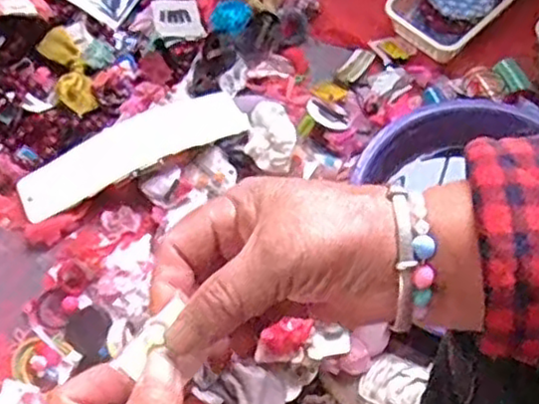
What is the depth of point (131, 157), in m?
0.89
